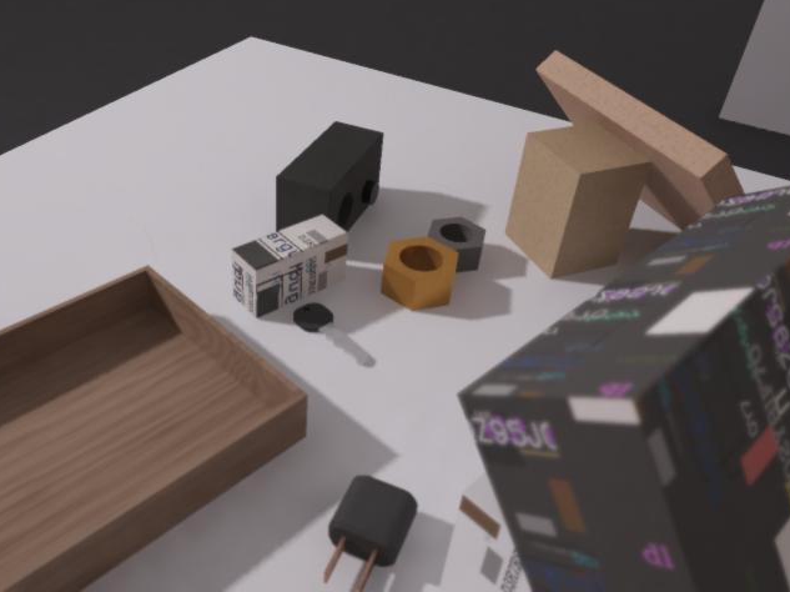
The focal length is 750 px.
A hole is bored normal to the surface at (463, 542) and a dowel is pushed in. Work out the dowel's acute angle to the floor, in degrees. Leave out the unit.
0
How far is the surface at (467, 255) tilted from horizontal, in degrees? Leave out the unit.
89
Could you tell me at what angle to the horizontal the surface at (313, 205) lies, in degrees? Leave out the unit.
90
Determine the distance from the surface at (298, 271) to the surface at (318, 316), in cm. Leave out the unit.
2.6
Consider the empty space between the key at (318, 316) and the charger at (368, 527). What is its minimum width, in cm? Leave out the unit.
7.8
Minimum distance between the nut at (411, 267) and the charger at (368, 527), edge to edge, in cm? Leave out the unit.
12.6
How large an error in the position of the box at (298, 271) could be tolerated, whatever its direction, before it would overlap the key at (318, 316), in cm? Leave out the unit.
0.7
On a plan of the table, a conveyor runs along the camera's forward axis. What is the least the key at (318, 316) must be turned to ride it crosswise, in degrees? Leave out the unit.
48
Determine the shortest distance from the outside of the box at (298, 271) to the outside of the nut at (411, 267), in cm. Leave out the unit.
2.1
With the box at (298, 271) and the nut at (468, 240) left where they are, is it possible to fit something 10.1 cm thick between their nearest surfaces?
nope
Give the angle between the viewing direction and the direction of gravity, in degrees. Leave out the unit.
52
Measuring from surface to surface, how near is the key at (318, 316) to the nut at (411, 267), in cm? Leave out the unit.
3.5
